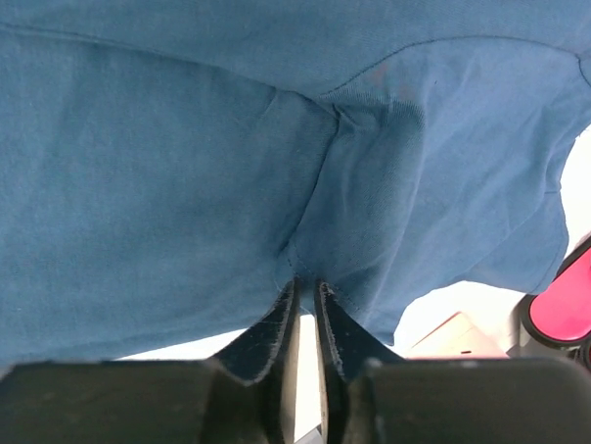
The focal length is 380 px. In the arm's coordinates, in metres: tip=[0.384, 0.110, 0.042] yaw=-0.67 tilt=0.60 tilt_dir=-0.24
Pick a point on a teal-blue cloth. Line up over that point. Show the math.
Teal-blue cloth: at (203, 152)
Going straight down, the gripper lands at: (288, 269)
Error right in the image ≈ -0.022 m
Error up in the image ≈ 0.052 m
Image right, in the arm's axes = (cos(yaw), sin(yaw)) = (cos(-0.67), sin(-0.67)) = (0.784, -0.621)
Image up, in the arm's axes = (-sin(yaw), cos(yaw)) = (0.621, 0.784)
Move = error right * image right + error up * image up = -0.022 * (0.784, -0.621) + 0.052 * (0.621, 0.784) = (0.015, 0.054) m
Goal = tip + move = (0.384, 0.110) + (0.015, 0.054) = (0.399, 0.164) m
Length of the move = sqrt(0.015^2 + 0.054^2) = 0.056 m
Lined up to begin with (within 0.02 m)? 0.056 >= 0.02, so no
